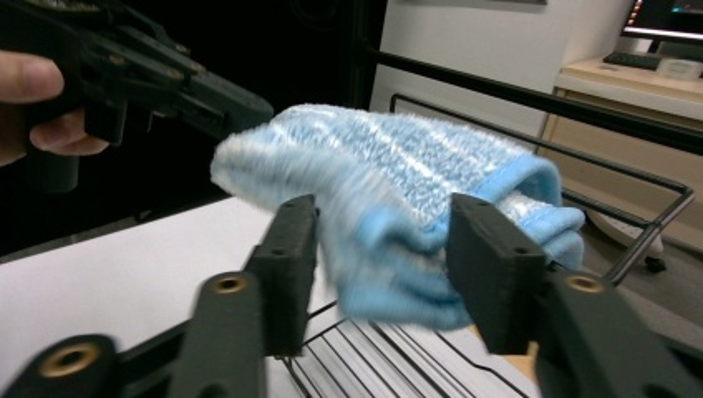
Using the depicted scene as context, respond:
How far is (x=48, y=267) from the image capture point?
0.465 meters

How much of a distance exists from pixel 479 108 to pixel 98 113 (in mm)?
1400

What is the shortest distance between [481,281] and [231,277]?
5.3 centimetres

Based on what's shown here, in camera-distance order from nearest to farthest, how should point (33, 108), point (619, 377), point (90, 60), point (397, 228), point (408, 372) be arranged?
point (619, 377), point (397, 228), point (90, 60), point (33, 108), point (408, 372)

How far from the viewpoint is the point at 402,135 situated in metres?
0.155

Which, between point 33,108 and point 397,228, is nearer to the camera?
point 397,228

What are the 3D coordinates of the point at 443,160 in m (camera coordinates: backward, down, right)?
(-0.136, -0.014, 0.035)

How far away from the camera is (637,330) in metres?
0.053

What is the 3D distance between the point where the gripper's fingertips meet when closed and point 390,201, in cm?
1.9

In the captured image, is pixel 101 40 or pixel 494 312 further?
pixel 101 40

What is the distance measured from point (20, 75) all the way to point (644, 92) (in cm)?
131.7

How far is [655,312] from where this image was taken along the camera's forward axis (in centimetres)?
122.7

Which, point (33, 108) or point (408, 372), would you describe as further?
point (408, 372)

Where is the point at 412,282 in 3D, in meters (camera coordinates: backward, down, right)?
(-0.125, 0.029, 0.021)

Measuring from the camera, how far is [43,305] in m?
0.414

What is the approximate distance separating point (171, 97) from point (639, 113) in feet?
4.233

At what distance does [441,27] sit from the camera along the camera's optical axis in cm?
142.3

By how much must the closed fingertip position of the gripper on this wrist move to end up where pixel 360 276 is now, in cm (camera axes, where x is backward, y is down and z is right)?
(-1.3, 2.0, -0.5)

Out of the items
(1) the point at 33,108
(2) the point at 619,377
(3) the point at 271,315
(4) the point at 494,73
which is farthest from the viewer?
(4) the point at 494,73

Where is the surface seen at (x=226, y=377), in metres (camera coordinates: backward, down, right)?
(-0.046, 0.023, -0.016)

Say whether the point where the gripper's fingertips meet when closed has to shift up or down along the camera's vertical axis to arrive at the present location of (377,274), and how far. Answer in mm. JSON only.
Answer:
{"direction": "down", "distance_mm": 20}

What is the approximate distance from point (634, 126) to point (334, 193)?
938 mm

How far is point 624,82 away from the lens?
3.450ft

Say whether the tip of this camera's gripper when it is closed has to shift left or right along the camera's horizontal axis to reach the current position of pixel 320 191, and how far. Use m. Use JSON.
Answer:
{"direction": "left", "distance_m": 0.020}

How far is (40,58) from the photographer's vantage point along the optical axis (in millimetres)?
147

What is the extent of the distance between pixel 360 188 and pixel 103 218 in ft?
5.147

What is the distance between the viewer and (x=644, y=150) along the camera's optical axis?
3.567ft
